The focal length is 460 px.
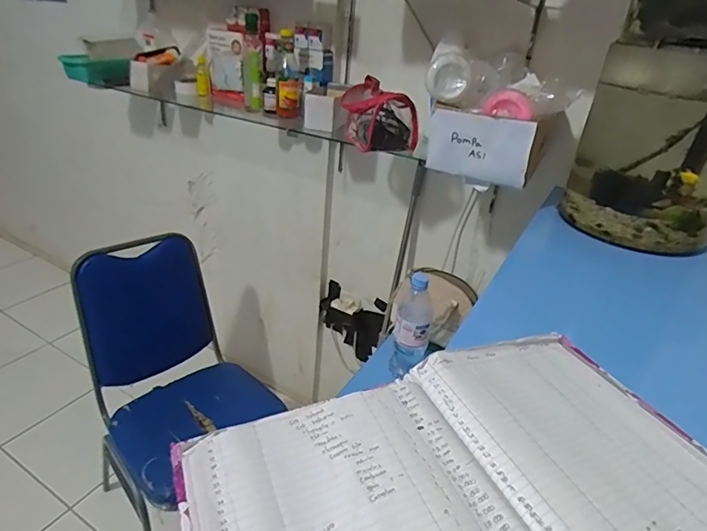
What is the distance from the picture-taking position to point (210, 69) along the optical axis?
1.441 m

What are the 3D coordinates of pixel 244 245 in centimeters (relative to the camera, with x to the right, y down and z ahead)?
(-42.7, -8.0, 180.8)

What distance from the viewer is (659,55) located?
76.0 cm

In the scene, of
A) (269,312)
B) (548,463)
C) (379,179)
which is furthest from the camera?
(269,312)

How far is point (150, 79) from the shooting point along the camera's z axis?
148.5 centimetres

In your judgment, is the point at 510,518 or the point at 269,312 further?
the point at 269,312

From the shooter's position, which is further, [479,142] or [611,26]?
[611,26]

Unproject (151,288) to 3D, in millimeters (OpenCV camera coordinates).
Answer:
(-574, 64, 1315)

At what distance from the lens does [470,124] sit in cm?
83.2

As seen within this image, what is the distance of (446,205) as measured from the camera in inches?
49.13

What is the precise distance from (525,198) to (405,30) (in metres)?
0.532

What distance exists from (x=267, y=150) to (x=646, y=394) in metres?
1.216

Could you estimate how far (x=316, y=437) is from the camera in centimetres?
36.0

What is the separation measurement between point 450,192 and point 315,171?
18.43 inches

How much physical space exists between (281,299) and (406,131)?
92.4 cm

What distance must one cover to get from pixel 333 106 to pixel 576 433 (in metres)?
0.928

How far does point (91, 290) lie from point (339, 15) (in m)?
0.988

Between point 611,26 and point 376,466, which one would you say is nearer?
point 376,466

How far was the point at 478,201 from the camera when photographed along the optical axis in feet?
3.981

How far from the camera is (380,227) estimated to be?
4.648 feet

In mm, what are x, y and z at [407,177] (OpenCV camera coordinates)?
(150, -243, 1278)

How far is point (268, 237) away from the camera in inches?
69.28

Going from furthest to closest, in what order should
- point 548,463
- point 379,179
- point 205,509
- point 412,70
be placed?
1. point 379,179
2. point 412,70
3. point 548,463
4. point 205,509
